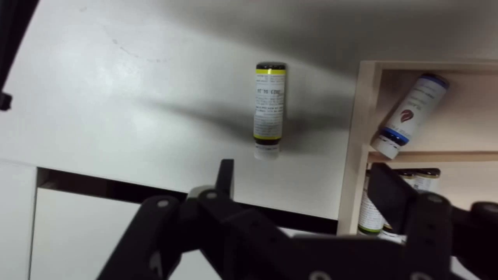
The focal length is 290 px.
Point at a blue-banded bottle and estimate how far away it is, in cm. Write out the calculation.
Pixel: (414, 111)
Edges: (381, 153), (439, 76)
Size in pixels = √((439 - 381)² + (153 - 76)²) = 96 px
True size ≈ 7.8 cm
Distance = focal length · true size / size in pixels = 290 · 7.8 / 96 = 23.6 cm
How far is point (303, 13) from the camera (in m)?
0.230
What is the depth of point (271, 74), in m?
0.235
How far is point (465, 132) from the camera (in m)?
0.276
